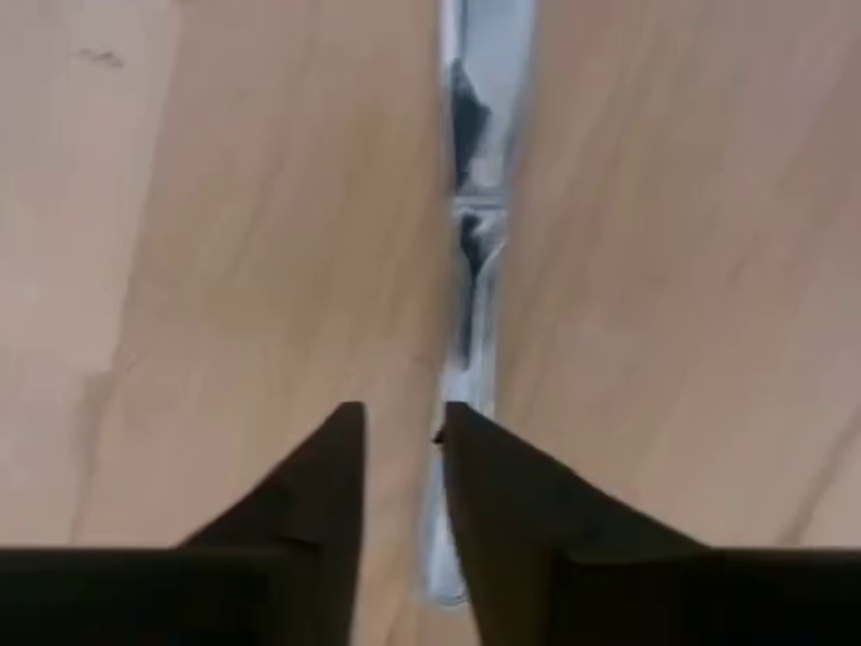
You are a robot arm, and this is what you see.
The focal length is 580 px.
The knife near [470, 235] relative to the end effector axis, up/down, as seen from the wrist camera? No need to be exact. Reply in plain English. Moving 1 inch up aligns it.
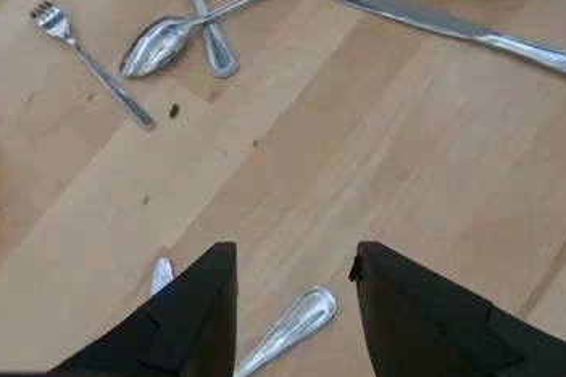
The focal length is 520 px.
The utensil handle near [286, 331] relative to the end effector axis, up/down, as seen from the wrist camera? No need to be exact. Reply in plain English. Moving 5 inches down aligns it.
